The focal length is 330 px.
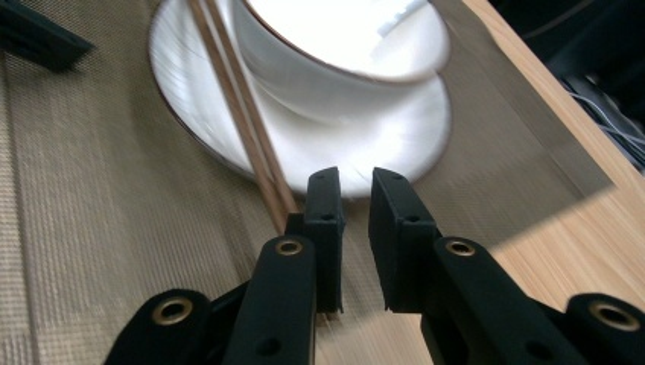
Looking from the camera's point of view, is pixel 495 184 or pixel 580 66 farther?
pixel 580 66

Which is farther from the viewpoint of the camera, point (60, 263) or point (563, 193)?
point (563, 193)

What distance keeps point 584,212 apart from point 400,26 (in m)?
0.21

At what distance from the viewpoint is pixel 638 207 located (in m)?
0.28

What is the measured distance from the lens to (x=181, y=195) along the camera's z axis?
0.17 meters

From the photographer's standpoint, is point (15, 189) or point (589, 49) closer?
point (15, 189)

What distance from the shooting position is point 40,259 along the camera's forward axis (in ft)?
0.45

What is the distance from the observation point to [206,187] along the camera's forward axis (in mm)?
172

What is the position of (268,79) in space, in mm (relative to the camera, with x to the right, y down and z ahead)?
(-26, -49, 159)

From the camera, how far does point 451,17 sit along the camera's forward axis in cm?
34.2

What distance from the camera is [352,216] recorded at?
191 millimetres

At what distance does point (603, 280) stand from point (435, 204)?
0.435ft

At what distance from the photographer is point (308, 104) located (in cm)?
15.8

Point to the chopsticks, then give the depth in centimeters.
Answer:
(235, 98), 17.7 centimeters

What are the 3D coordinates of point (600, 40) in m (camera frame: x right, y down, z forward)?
(1.065, -0.543, 1.258)

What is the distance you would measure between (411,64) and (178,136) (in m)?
0.14

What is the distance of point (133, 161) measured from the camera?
167 millimetres

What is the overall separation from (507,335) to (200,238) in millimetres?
141
